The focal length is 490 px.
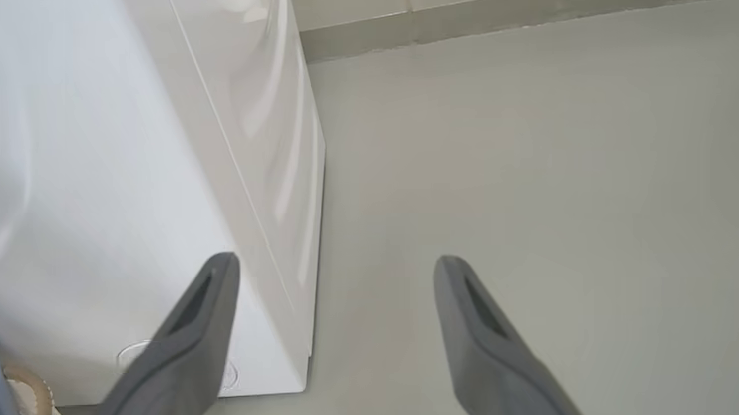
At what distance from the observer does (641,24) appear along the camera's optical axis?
2.949 feet

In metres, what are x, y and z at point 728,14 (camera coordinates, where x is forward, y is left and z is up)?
(0.877, -0.611, 0.331)

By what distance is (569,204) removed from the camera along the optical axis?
0.61 meters

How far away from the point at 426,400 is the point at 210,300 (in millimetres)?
419

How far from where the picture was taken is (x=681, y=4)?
928 millimetres

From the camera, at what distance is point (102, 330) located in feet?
1.26

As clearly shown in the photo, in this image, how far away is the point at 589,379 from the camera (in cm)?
45.8

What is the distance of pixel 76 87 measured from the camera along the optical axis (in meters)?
0.23

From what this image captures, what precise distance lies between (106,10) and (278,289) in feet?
0.84

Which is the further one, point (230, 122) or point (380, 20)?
point (380, 20)

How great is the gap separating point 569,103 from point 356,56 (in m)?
0.42

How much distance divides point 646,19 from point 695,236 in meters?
0.54

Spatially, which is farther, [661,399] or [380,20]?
[380,20]

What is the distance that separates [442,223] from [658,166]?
27.4 cm

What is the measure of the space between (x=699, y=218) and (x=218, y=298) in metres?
0.62

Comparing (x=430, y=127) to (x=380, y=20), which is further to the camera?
(x=380, y=20)

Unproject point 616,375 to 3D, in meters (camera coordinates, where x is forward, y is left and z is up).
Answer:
(0.456, -0.213, -0.146)

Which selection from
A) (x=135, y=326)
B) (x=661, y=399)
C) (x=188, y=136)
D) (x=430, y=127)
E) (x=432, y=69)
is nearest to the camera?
(x=188, y=136)

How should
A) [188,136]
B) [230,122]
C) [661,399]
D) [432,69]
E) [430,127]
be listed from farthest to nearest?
[432,69] > [430,127] > [661,399] > [230,122] > [188,136]

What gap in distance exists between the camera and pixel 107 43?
0.22m

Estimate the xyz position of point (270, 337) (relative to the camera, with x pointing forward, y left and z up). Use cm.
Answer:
(39.2, 7.8, -10.3)

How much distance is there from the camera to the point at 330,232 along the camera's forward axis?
632mm

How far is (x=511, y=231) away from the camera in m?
0.60
